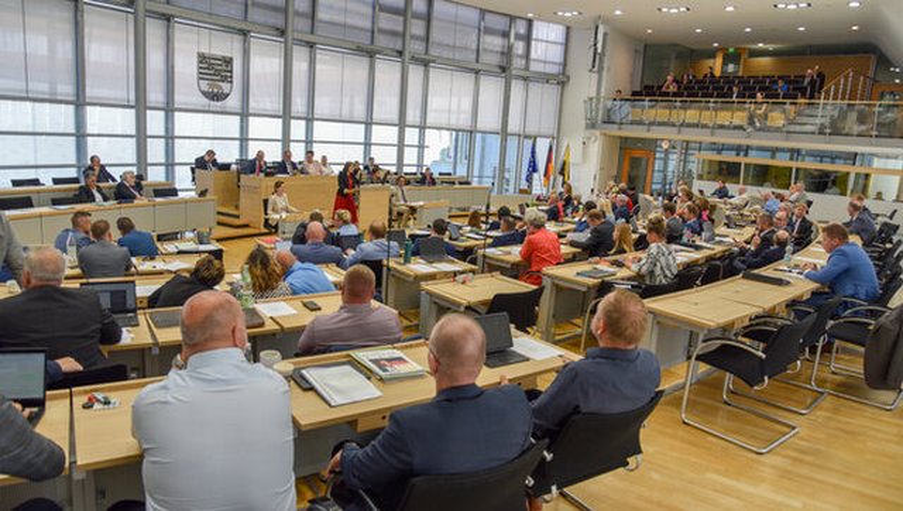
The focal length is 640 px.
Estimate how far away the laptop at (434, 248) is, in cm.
727.0
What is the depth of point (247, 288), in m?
4.82
